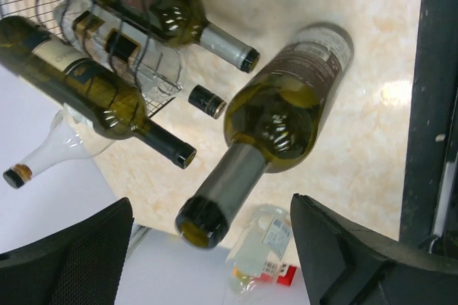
With fingers that open to 1 cm, is the black bottle cap at pixel <202, 227> too wide for the gripper to close around it?
A) No
B) Yes
B
If the dark green wine bottle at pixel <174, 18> stays put, does the black bottle cap at pixel <202, 227> need a nudge closer to the camera or farther from the camera to meet it?
A) closer
B) farther
B
If someone slid the black bottle cap at pixel <202, 227> over to the dark green wine bottle, would it travel up or down in the frame?
A) up
B) down
A
